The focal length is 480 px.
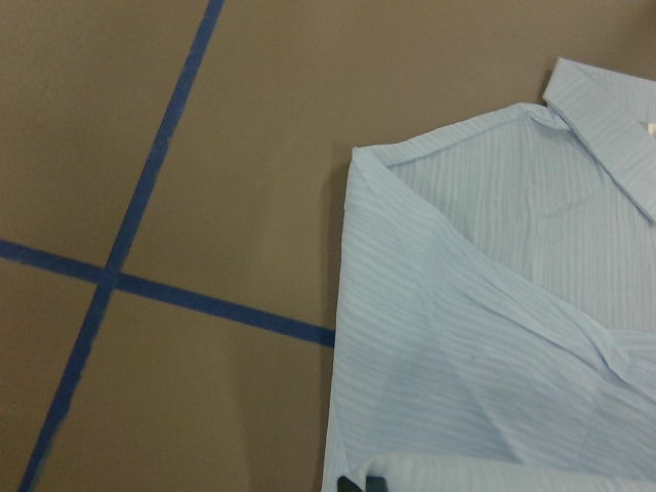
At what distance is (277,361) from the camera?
0.279 metres

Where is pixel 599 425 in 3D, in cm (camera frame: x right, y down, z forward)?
(16.5, 10.8, 29.0)

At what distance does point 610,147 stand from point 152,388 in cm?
35.4

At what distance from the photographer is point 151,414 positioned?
26.1 centimetres

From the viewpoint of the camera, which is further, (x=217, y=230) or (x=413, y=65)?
(x=413, y=65)

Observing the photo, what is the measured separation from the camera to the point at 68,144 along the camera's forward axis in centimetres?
29.5

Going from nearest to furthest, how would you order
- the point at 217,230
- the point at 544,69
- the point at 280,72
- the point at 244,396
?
1. the point at 244,396
2. the point at 217,230
3. the point at 280,72
4. the point at 544,69

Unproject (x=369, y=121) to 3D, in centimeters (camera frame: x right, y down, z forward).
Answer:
(2.8, -8.8, 33.0)

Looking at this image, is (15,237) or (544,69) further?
(544,69)

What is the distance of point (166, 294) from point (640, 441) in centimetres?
30.2

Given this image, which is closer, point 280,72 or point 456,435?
point 456,435

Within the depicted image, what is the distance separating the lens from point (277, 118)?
1.050 ft

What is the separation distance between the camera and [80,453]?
252mm

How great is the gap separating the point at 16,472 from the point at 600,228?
38.6 cm

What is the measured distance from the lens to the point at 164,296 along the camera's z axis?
28.0 centimetres

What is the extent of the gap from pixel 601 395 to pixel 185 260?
0.884 ft

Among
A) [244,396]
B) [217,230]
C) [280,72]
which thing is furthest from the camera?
[280,72]

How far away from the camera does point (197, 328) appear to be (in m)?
0.277

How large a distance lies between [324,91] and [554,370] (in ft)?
0.773

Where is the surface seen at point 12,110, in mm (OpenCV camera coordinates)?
(-197, -87, 296)

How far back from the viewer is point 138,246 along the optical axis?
11.23 inches

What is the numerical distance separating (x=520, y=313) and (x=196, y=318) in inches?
7.94

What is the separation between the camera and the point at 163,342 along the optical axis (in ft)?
0.894
